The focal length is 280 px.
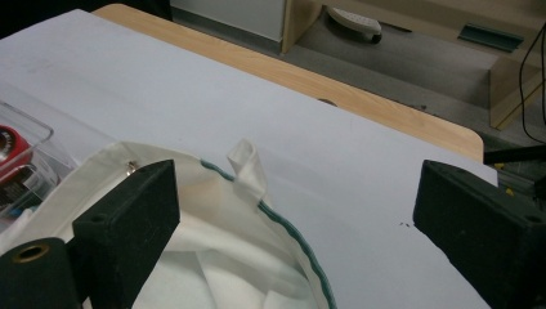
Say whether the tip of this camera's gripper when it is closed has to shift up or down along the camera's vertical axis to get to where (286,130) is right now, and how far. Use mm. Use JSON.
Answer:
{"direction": "up", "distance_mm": 42}

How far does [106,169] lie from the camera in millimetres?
233

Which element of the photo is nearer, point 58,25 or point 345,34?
point 58,25

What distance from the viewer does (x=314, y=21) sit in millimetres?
1870

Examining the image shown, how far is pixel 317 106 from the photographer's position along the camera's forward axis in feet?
1.409

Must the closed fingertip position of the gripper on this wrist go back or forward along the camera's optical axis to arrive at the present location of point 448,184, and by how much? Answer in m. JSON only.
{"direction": "back", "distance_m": 0.033}

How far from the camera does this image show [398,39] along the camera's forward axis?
5.902ft

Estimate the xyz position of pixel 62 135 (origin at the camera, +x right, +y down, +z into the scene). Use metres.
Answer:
(-0.269, -0.025, 0.356)

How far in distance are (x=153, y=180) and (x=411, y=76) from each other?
5.685ft

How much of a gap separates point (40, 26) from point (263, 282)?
24.28 inches

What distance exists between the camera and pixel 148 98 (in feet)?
1.356

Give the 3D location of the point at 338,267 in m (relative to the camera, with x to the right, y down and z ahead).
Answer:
(0.066, 0.112, 0.279)

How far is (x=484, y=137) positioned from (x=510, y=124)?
190mm

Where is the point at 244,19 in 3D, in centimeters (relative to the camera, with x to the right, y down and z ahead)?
(-15.6, -75.9, 156.1)

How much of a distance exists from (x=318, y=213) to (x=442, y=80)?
1594 millimetres

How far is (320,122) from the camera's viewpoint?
40.7cm

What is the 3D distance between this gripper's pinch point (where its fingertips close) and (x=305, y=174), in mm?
239

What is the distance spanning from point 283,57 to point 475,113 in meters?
1.029

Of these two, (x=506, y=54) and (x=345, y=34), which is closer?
(x=506, y=54)

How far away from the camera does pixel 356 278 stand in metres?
0.273

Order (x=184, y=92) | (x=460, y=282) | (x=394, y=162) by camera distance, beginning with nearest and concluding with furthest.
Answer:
(x=460, y=282), (x=394, y=162), (x=184, y=92)

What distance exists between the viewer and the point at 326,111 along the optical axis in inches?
16.69

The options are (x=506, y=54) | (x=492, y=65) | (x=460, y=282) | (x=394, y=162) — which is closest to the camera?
(x=460, y=282)

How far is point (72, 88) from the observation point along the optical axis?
0.416 metres

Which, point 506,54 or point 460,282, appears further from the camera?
point 506,54

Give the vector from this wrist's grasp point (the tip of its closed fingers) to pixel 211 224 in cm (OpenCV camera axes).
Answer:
(-6.4, 5.5, 14.2)

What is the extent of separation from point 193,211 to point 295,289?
117 mm
